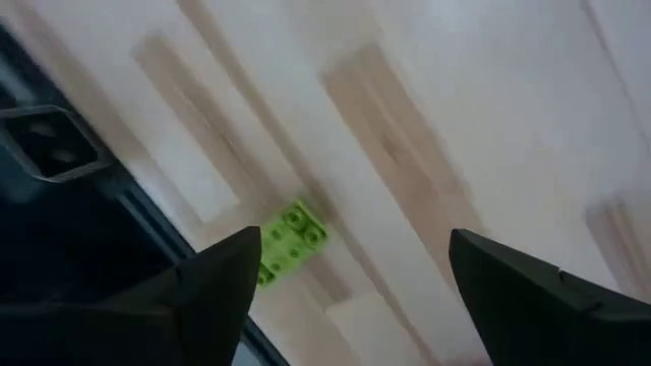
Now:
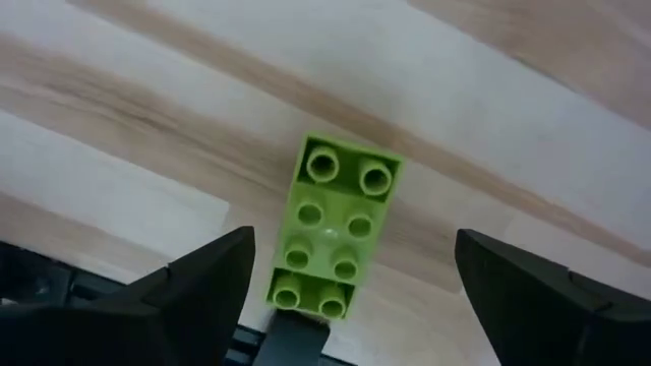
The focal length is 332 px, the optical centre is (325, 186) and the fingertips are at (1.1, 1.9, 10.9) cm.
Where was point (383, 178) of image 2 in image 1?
[317, 239]
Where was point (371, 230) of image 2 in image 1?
[298, 257]
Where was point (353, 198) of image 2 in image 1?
[299, 240]
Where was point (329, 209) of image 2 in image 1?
[285, 238]
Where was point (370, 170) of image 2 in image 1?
[312, 231]
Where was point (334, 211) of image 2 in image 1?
[287, 240]
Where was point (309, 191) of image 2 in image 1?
[282, 226]
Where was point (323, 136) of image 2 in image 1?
[302, 205]
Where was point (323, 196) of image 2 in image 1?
[287, 231]
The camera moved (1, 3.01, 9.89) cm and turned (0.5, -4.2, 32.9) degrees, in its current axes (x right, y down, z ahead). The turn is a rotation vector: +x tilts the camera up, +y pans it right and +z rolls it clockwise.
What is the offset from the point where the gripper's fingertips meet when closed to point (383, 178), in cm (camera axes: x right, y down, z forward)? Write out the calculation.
In image 1: (317, 239)
Lens distortion: small
Without the rotation = (317, 239) rotated by (-0.5, 4.2, -32.9) degrees = (371, 231)
Parallax in y = 231 − 178 = 53 px
Pixels from centre = 231 − 186 = 45 px
Depth = (focal length × move down − pixels from centre × move ahead) / parallax = (332 × 3.01 − 45 × 9.89) / 53 = (999.32 − 445.05) / 53 = 554.27 / 53 = 10.5 cm
Right of the camera = (x − centre x) × depth / focal length = (383 − 325) × 10.5 / 332 = 1.8 cm
Down from the camera = (y − centre y) × depth / focal length = (178 − 186) × 10.5 / 332 = -0.3 cm
From the fingertips = (right, down, depth) − fingertips = (1.8, -0.3, 10.5) − (1.1, 1.9, 10.9) = (0.7, -2.2, -0.4) cm
Between the fingers? no
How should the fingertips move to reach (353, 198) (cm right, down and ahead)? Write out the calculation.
In image 1: (299, 240)
Lens distortion: small
Without the rotation = (299, 240) rotated by (-0.5, 4.2, -32.9) degrees = (356, 242)
Parallax in y = 242 − 198 = 44 px
Pixels from centre = 242 − 186 = 56 px
Depth = (focal length × move down − pixels from centre × move ahead) / parallax = (332 × 3.01 − 56 × 9.89) / 44 = (999.32 − 553.84) / 44 = 445.48 / 44 = 10.1 cm
Right of the camera = (x − centre x) × depth / focal length = (353 − 325) × 10.1 / 332 = 0.9 cm
Down from the camera = (y − centre y) × depth / focal length = (198 − 186) × 10.1 / 332 = 0.4 cm
From the fingertips = (right, down, depth) − fingertips = (0.9, 0.4, 10.1) − (1.1, 1.9, 10.9) = (-0.2, -1.5, -0.8) cm
Between the fingers? maybe
